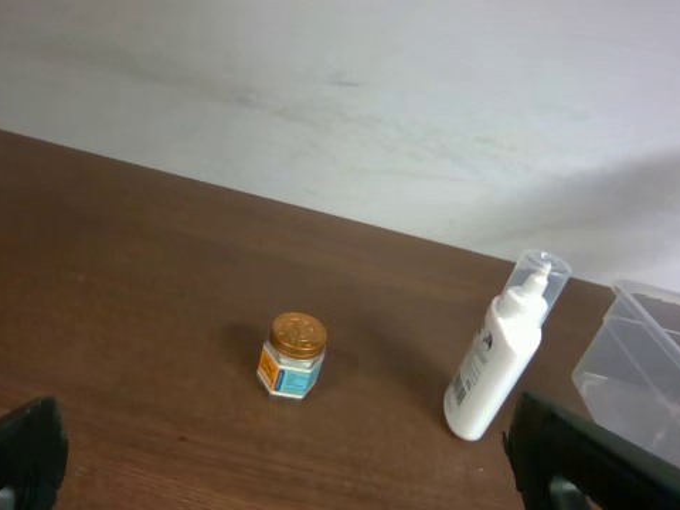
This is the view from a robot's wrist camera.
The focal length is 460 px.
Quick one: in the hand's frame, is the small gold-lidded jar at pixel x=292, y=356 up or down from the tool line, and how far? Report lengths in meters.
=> 0.120 down
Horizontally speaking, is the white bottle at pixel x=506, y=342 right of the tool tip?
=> yep
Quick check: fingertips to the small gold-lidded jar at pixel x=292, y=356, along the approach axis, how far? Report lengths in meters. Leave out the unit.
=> 0.172
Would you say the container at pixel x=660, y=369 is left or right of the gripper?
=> right
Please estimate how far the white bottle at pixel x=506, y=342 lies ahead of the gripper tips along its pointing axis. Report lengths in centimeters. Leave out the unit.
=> 15.8
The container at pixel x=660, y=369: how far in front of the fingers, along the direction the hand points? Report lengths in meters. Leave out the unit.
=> 0.173
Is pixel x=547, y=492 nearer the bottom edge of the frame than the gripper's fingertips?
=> yep
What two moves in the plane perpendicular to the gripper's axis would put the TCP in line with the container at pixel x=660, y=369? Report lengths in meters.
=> 0.249 right and 0.132 down
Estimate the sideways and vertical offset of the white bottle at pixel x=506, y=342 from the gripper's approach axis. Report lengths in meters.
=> 0.131 right and 0.099 down
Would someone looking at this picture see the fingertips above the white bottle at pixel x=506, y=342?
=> nope
